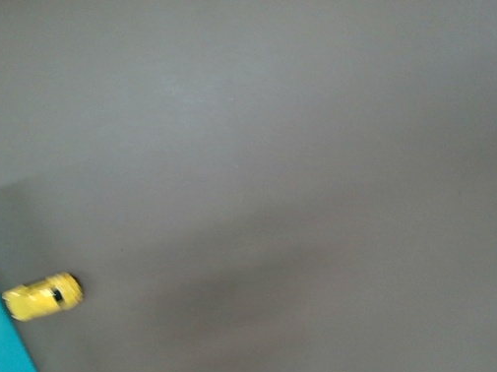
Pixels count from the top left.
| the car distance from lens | 53.6 cm |
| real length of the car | 10.2 cm |
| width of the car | 4.8 cm |
